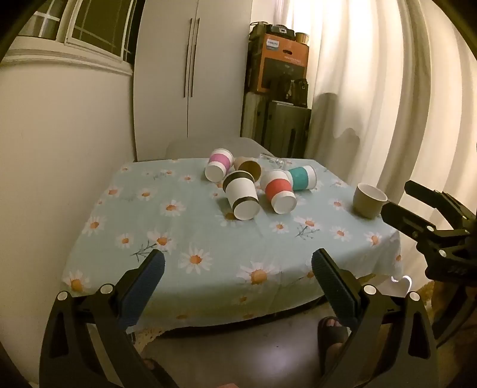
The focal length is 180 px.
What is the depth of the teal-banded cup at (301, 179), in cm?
47.2
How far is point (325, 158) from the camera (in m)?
1.16
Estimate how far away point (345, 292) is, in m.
0.07
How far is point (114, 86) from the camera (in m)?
0.87
